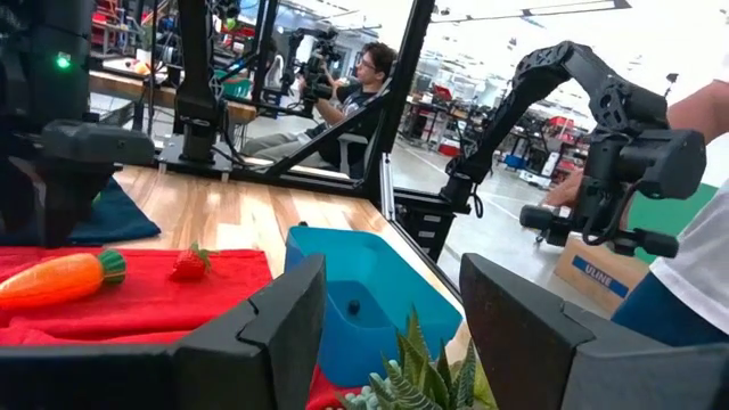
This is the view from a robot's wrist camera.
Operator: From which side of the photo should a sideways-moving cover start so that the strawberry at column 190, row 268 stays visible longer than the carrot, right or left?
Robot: left
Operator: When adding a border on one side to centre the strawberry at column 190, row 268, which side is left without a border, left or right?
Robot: right
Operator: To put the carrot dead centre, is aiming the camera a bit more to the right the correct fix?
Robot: no
